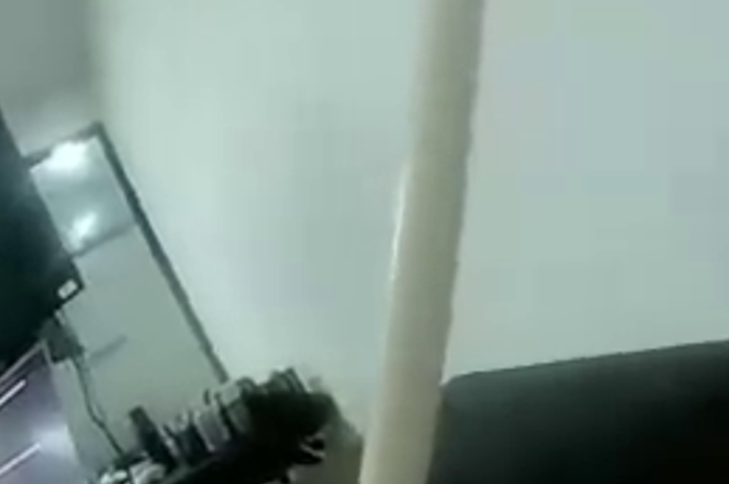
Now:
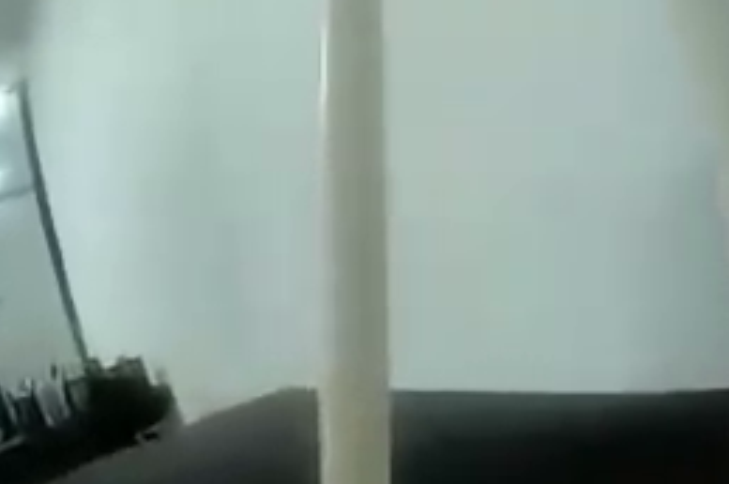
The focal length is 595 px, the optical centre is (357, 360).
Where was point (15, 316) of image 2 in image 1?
[145, 352]
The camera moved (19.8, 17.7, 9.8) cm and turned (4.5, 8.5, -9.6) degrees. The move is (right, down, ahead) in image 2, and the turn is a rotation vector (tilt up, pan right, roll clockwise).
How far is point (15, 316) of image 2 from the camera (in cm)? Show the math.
Match in image 1: (145, 352)
Lens distortion: too large to triangulate
Depth by eye ≈ 249.5 cm
